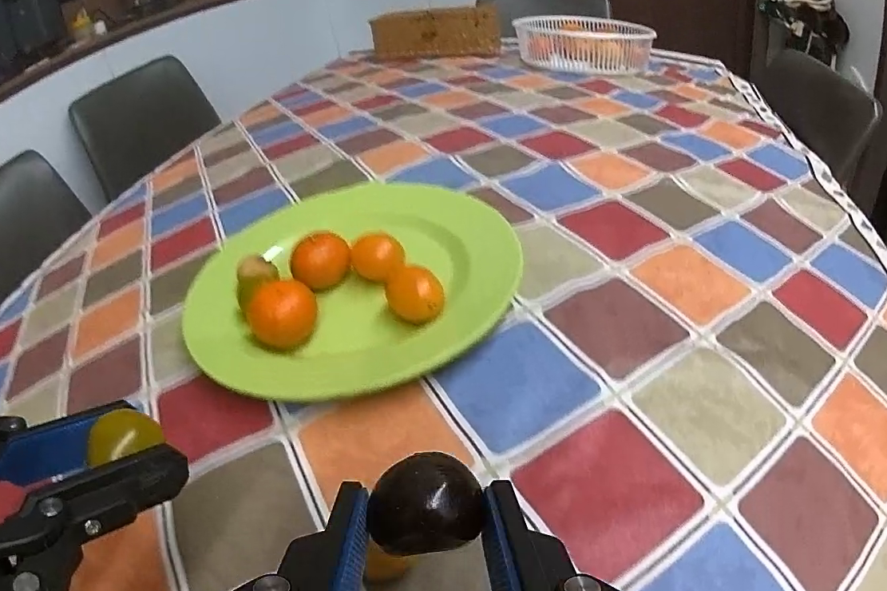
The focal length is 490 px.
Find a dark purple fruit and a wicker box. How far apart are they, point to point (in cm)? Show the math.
Dark purple fruit: pixel (424, 505), depth ≈ 11.0 cm
Wicker box: pixel (446, 30), depth ≈ 79.2 cm
Offset across the image ≈ 67.2 cm
Depth offset = 79.2 − 11.0 = 68.2 cm
Straight-line distance = √(offset across the image² + depth offset²) = √(67.2² + 68.2²) = 95.7 cm
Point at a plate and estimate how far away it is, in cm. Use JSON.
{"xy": [362, 347], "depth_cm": 26.8}
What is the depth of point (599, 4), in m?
0.956
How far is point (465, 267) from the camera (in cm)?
29.8
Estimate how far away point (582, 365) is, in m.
0.247
